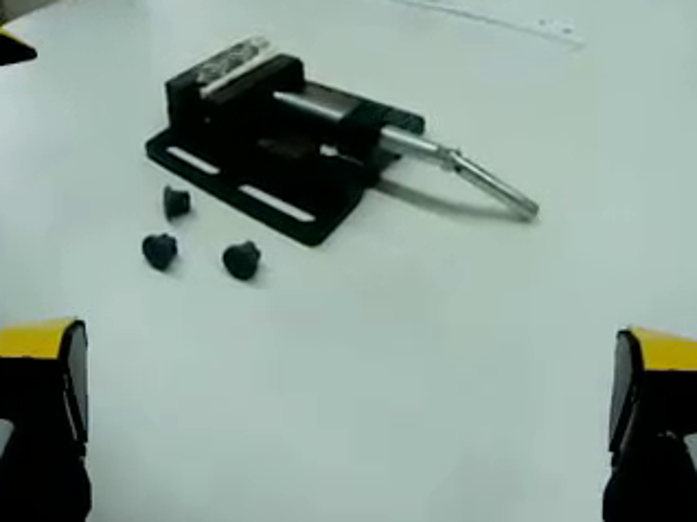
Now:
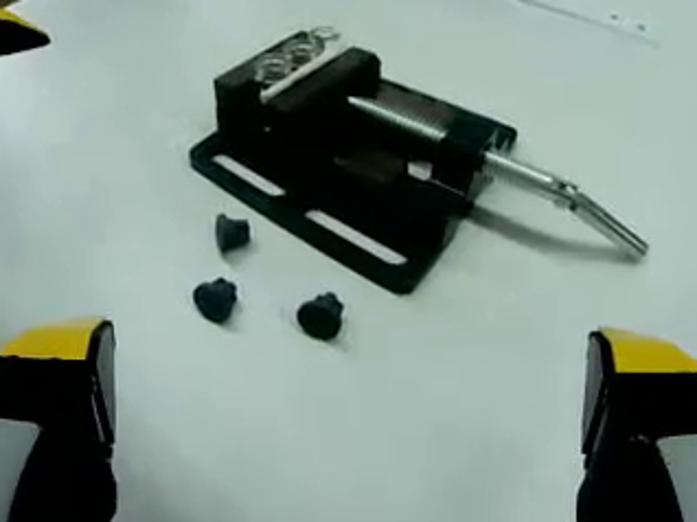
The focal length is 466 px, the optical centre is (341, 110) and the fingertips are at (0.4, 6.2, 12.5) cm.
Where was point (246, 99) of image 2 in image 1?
[191, 98]
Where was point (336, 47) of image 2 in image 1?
[266, 53]
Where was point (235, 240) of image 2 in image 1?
[178, 207]
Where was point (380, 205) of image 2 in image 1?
[295, 176]
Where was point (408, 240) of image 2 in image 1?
[318, 202]
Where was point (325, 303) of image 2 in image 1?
[245, 249]
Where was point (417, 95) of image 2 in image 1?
[339, 93]
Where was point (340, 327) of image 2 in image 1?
[257, 270]
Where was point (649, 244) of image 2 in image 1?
[539, 205]
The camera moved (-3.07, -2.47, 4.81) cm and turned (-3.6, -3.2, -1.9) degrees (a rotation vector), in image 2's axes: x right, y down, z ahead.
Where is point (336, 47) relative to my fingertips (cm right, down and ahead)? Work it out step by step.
Match in image 1: (266, 53)
Lens distortion: small
Corrected for the turn = (266, 53) rotated by (3.6, 3.2, 1.9) degrees = (294, 21)
Shift in x = 294 − 336 = -42 px
Pixels from centre = 294 − 341 = -47 px
Depth = (focal length × move right − pixels from centre × move ahead) ÷ shift = (466 × (-3.07) − (-47) × 4.81) ÷ (-42) = (-1430.62 − (-226.07)) ÷ (-42) = -1204.55 ÷ (-42) = 28.7 cm
Right of the camera = (x − centre x) × depth ÷ focal length = (336 − 341) × 28.7 ÷ 466 = -0.3 cm
Down from the camera = (y − centre y) × depth ÷ focal length = (47 − 110) × 28.7 ÷ 466 = -3.9 cm
From the fingertips = (right, down, depth) − fingertips = (-0.3, -3.9, 28.7) − (0.4, 6.2, 12.5) = (-0.7, -10.1, 16.2) cm
Between the fingers? no
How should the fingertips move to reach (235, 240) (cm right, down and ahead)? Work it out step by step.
Match in image 1: (178, 207)
Lens distortion: small
Corrected for the turn = (178, 207) rotated by (3.6, 3.2, 1.9) degrees = (206, 171)
Shift in y = 171 − 240 = -69 px
Pixels from centre = 171 − 110 = 61 px
Depth = (focal length × move down − pixels from centre × move ahead) ÷ shift = (466 × (-2.47) − 61 × 4.81) ÷ (-69) = (-1151.02 − 293.41) ÷ (-69) = -1444.43 ÷ (-69) = 20.9 cm
Right of the camera ≈ -5.0 cm
Down from the camera ≈ 6.1 cm
From the fingertips = (right, down, depth) − fingertips = (-5.0, 6.1, 20.9) − (0.4, 6.2, 12.5) = (-5.4, -0.1, 8.4) cm
Between the fingers? no
